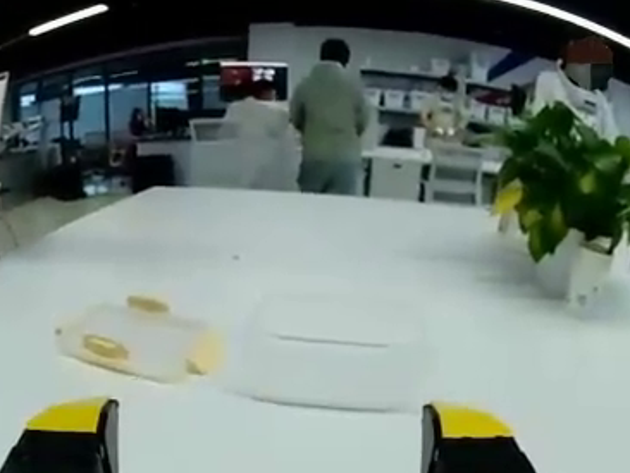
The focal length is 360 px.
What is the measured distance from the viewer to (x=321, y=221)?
887mm

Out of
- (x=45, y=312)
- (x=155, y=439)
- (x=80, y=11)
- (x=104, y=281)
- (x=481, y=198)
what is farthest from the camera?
(x=80, y=11)

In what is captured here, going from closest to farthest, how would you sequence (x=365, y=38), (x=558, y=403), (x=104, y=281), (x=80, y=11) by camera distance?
(x=558, y=403)
(x=104, y=281)
(x=80, y=11)
(x=365, y=38)

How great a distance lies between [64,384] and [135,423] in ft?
0.33

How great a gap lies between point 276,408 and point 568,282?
1.624 ft

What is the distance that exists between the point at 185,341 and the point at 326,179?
7.385 ft

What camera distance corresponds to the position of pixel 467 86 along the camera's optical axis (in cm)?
514.5

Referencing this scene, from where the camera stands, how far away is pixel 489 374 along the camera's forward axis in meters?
0.35

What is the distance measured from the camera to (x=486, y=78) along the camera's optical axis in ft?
16.68

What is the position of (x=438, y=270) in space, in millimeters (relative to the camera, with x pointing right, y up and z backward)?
(223, -60, -632)

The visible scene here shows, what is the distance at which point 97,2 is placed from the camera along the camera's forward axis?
3.49m

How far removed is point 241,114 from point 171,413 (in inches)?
101.36

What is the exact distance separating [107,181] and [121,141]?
60.1 centimetres

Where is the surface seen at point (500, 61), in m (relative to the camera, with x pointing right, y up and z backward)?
(3.150, 2.865, -4.979)

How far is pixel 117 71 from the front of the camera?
4401 mm

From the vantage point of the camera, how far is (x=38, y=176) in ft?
13.38

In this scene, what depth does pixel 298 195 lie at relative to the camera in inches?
45.99

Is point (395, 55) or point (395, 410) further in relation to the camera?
point (395, 55)

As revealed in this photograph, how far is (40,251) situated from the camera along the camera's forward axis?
595 millimetres

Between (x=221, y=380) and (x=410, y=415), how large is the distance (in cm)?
18.5

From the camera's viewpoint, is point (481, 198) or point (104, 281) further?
point (481, 198)

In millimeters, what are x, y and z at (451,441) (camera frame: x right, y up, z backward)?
(38, -53, -80)

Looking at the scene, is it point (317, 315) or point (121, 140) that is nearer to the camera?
point (317, 315)
